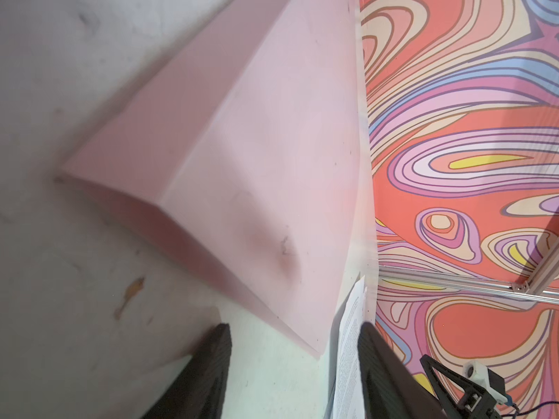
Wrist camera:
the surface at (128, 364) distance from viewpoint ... 2.6in
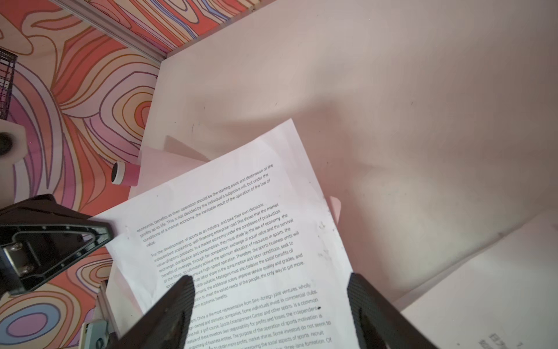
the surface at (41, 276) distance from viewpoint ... 6.7in
